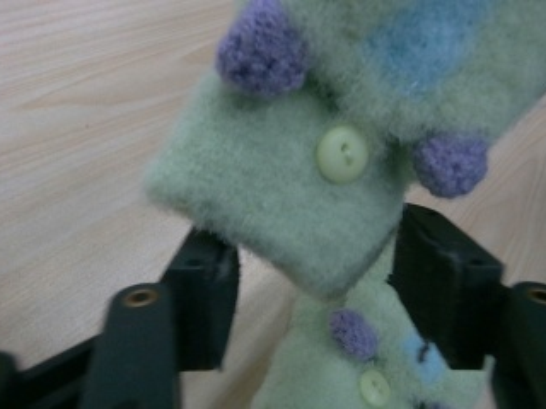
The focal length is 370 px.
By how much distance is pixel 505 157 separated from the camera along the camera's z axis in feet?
0.826

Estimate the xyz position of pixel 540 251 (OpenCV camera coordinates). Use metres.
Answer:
(0.156, 0.027, 0.208)

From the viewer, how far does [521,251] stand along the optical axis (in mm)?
204

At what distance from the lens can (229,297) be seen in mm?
85

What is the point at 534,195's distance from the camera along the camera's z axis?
0.237m

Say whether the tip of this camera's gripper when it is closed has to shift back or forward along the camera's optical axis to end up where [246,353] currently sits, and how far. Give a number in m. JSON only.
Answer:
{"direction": "forward", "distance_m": 0.022}

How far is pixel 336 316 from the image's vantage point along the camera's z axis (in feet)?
0.409

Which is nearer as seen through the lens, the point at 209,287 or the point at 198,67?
the point at 209,287

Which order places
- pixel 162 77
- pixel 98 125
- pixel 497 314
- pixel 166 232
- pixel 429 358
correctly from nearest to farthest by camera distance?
pixel 497 314, pixel 429 358, pixel 166 232, pixel 98 125, pixel 162 77

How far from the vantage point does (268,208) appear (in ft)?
0.287

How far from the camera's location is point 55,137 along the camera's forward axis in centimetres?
16.5

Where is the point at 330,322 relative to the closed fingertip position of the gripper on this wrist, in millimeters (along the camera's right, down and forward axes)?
(5, 32, 11)

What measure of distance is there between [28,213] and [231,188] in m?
0.101

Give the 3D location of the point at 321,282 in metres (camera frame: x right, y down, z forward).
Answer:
(0.012, 0.019, 0.092)

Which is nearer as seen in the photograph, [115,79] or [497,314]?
[497,314]

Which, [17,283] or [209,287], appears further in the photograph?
[17,283]

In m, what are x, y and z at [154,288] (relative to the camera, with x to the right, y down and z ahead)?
(-0.022, 0.016, 0.071)

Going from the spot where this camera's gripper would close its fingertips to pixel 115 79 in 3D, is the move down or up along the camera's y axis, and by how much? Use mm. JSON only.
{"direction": "up", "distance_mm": 72}

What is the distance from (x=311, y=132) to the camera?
0.086m

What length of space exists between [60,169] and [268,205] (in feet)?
0.370

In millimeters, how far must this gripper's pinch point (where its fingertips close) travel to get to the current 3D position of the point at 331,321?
34

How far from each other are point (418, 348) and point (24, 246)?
5.67 inches

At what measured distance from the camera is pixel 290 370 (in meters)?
0.116

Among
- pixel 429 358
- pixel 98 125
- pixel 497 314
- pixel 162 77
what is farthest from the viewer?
pixel 162 77

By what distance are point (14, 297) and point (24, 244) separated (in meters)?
0.020

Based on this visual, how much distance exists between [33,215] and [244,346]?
3.70 inches

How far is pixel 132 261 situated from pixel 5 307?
4.1 centimetres
